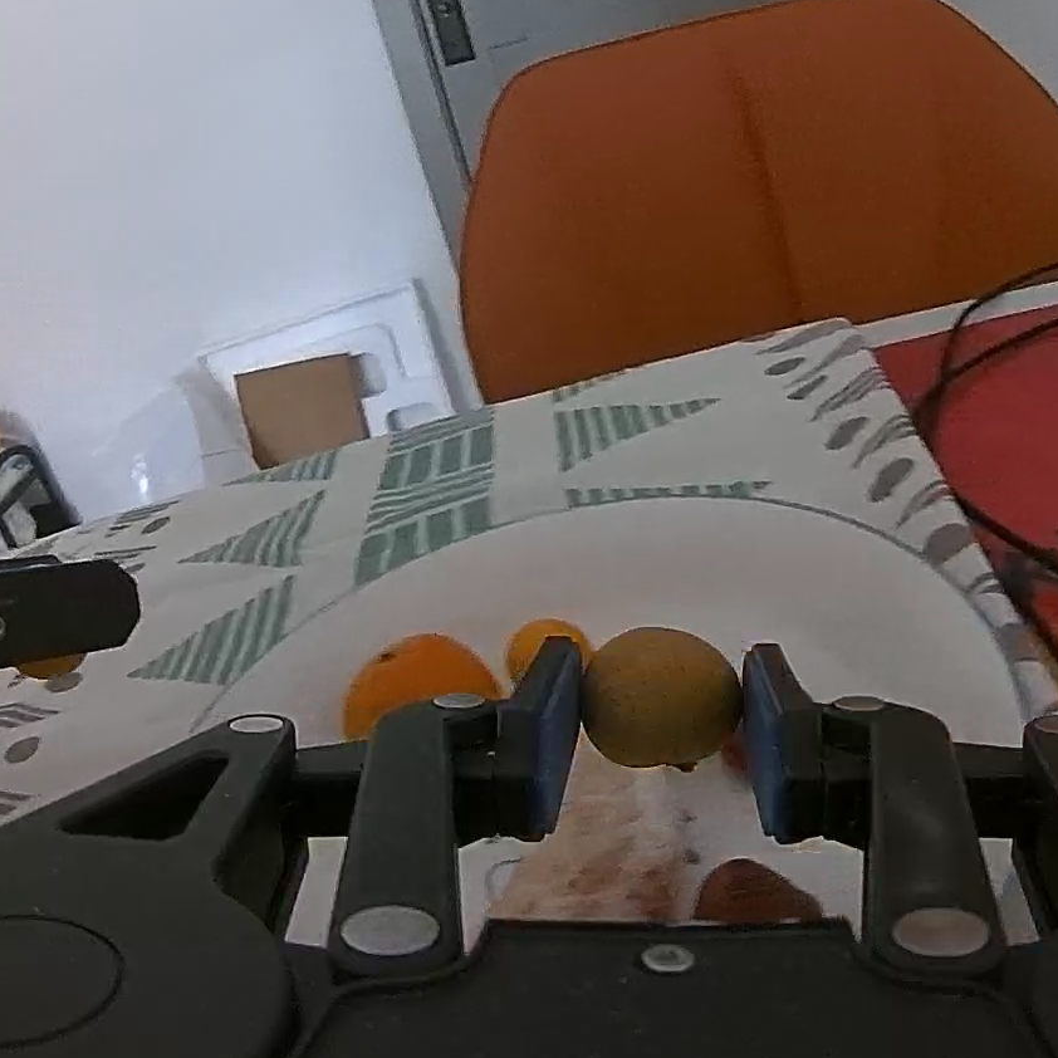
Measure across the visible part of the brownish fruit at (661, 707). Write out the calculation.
Actual size ≈ 2.0 cm
Edge pixels: (661, 628), (661, 764)
Size in pixels = 764 − 628 = 136 px
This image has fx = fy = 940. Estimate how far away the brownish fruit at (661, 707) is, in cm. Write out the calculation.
Depth = focal length × actual size ÷ size in pixels = 940 × 2.0 ÷ 136 = 13.8 cm
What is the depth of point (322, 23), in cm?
142.8
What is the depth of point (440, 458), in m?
0.429
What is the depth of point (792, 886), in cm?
16.5
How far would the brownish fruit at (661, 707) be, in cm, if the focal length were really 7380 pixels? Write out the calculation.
Depth = focal length × actual size ÷ size in pixels = 7380 × 2.0 ÷ 136 = 108.5 cm
